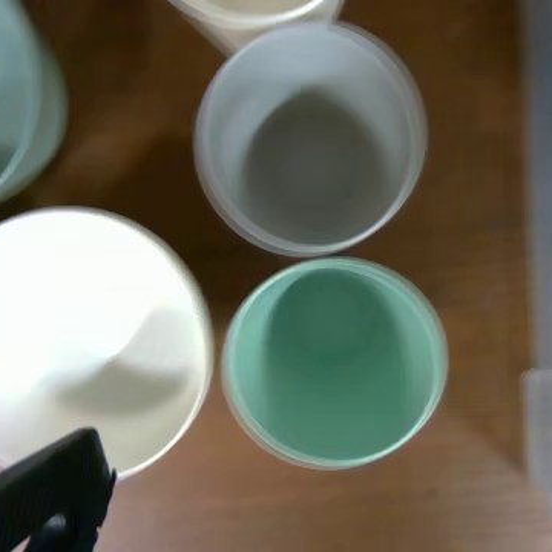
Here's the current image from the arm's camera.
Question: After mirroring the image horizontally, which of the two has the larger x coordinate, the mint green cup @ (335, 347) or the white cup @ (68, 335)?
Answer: The white cup.

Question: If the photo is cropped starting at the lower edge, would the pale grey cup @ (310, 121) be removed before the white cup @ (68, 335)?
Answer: No.

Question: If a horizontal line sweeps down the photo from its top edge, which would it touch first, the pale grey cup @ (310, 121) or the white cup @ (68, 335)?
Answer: The pale grey cup.

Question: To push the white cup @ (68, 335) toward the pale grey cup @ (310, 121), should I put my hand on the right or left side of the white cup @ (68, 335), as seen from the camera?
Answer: Left.

